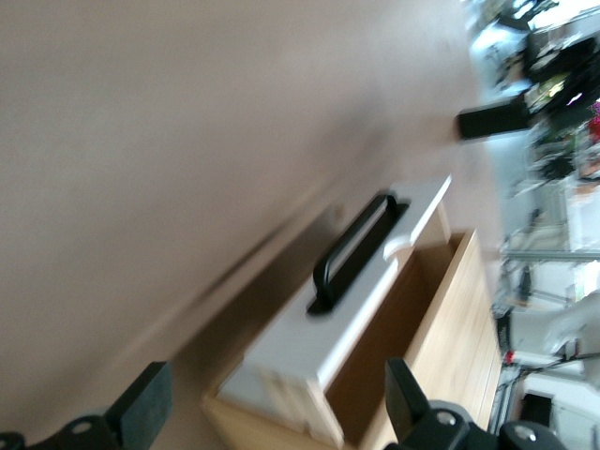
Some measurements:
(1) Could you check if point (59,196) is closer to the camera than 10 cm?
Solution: No.
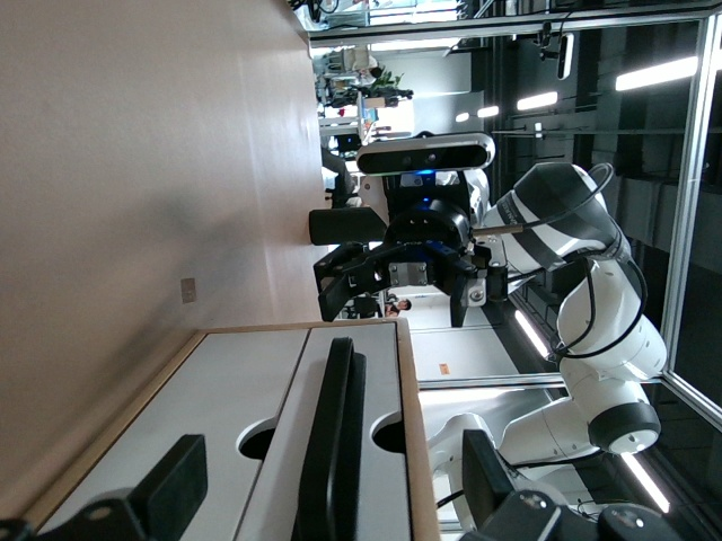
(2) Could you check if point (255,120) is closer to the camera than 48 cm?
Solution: No.
